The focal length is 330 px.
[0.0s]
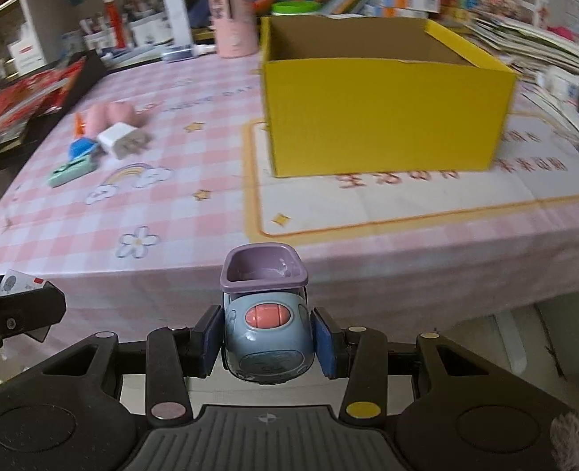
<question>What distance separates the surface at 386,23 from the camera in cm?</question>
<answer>37.9 cm</answer>
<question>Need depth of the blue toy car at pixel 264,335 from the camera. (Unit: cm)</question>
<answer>11.0 cm</answer>
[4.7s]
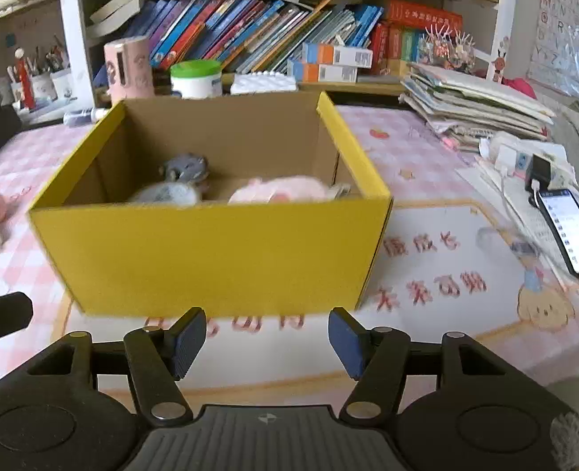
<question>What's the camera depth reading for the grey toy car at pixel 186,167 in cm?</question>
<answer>34.4 cm</answer>
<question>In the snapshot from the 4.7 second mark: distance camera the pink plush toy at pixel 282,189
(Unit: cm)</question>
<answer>26.9 cm</answer>
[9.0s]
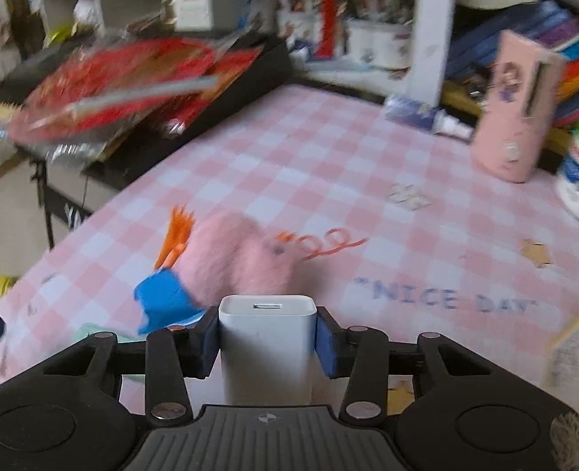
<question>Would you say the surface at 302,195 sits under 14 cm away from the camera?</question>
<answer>no</answer>
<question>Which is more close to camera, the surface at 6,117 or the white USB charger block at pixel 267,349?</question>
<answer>the white USB charger block at pixel 267,349</answer>
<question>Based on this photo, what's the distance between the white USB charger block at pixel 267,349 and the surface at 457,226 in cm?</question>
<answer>22.6 cm</answer>
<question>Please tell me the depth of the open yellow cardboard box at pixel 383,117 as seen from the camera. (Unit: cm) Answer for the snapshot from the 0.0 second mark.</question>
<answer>27.0 cm</answer>
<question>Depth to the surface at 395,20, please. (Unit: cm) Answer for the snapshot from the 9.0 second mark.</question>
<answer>49.4 cm</answer>
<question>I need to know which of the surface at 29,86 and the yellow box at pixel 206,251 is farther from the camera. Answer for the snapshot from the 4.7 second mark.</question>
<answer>the surface at 29,86</answer>
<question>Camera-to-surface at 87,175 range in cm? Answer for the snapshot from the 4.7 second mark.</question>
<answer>25.1 cm</answer>
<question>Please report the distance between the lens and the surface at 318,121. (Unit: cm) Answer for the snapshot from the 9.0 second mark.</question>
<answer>39.5 cm</answer>
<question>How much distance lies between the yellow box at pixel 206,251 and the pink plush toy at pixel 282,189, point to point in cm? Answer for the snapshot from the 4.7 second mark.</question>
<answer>9.2 cm</answer>
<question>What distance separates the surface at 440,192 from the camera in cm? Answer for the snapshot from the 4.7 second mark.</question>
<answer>43.0 cm</answer>
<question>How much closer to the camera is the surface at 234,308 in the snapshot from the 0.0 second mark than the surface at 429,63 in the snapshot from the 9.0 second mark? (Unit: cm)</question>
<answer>24.0 cm</answer>
